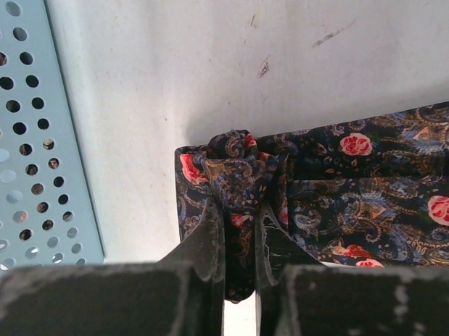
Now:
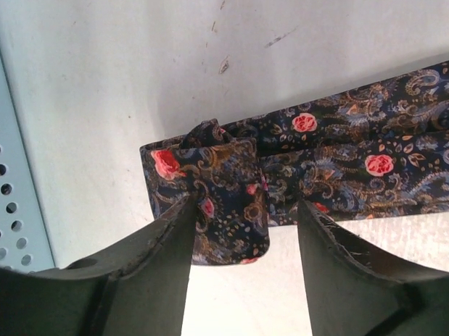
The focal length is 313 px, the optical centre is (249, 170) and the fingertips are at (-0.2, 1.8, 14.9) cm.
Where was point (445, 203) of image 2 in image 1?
out of view
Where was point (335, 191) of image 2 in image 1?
[383, 235]
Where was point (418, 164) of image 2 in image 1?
out of view
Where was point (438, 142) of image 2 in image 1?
out of view
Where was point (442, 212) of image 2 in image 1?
out of view
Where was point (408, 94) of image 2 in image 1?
out of view
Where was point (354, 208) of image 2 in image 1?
[407, 260]
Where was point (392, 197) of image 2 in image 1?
out of view
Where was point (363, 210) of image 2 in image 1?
[420, 264]
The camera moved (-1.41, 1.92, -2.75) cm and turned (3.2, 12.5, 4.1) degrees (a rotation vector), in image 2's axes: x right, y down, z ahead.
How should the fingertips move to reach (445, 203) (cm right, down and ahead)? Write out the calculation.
Match in image 1: out of view, so can't triangulate
Estimated depth ≈ 14.1 cm
Right of the camera = (x - centre x) · depth / focal length = (445 - 249) · 14.1 / 313 = 8.8 cm
Down from the camera = (y - centre y) · depth / focal length = (203 - 170) · 14.1 / 313 = 1.5 cm
Offset = (right, down, depth) - fingertips = (8.8, 1.5, 14.1) - (-0.2, 1.8, 14.9) = (9.0, -0.3, -0.8) cm
Would the fingertips close on that exact spot? no
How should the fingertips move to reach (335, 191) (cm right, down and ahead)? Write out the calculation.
Match in image 1: (383, 235)
Lens distortion: small
With the camera's turn undone = (383, 235) rotated by (-3.2, -12.5, -4.1) degrees = (314, 242)
Shift in y = 242 - 191 = 51 px
Pixels from centre = 242 - 170 = 72 px
Depth = (focal length · move down - pixels from centre · move ahead) / shift = (313 · 1.92 - 72 · (-2.75)) / 51 = (600.96 - (-198)) / 51 = 798.96 / 51 = 15.7 cm
Right of the camera = (x - centre x) · depth / focal length = (335 - 249) · 15.7 / 313 = 4.3 cm
Down from the camera = (y - centre y) · depth / focal length = (191 - 170) · 15.7 / 313 = 1.1 cm
Offset = (right, down, depth) - fingertips = (4.3, 1.1, 15.7) - (-0.2, 1.8, 14.9) = (4.5, -0.7, 0.8) cm
Would the fingertips close on that exact spot? maybe
